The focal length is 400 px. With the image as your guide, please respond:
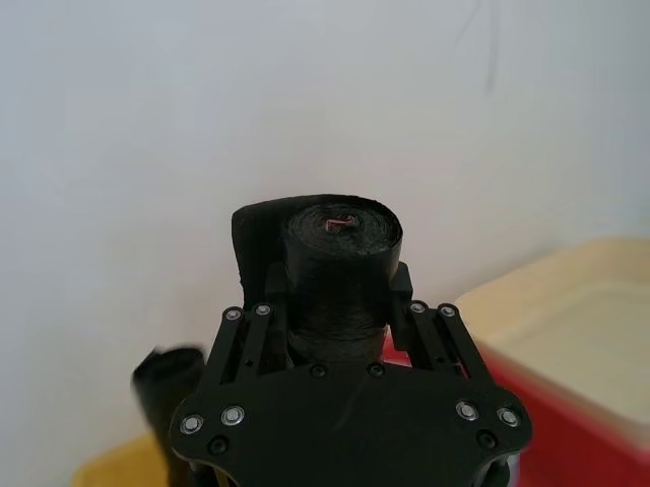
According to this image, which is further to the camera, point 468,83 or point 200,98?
point 468,83

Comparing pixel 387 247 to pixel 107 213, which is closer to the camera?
pixel 387 247

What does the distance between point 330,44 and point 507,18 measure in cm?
22.6

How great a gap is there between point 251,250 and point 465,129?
0.370 meters

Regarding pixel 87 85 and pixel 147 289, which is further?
pixel 147 289

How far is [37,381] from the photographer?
1.055ft

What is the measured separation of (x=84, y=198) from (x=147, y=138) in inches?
2.68

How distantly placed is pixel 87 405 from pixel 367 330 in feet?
1.008

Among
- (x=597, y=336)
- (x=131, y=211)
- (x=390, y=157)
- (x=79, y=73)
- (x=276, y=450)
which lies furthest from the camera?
(x=597, y=336)

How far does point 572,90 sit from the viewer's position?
0.525m

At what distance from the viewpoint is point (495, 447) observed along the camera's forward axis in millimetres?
99

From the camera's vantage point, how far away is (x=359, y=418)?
0.105 m

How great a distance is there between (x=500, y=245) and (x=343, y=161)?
10.67 inches

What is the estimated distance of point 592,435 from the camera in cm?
28.1

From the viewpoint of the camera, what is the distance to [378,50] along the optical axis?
385 millimetres

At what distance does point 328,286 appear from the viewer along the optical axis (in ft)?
0.508

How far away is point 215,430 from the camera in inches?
4.04

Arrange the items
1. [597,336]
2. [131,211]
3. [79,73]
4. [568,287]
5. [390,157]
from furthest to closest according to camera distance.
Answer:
[568,287] > [597,336] > [390,157] > [131,211] > [79,73]

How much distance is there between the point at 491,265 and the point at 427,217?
142mm

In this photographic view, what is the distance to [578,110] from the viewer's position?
1.774 ft

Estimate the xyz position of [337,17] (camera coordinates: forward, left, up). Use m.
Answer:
(0.357, -0.012, 0.204)

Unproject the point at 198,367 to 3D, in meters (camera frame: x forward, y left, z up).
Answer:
(0.256, 0.081, -0.079)

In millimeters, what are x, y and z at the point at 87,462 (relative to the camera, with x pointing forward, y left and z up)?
(359, 215, -198)
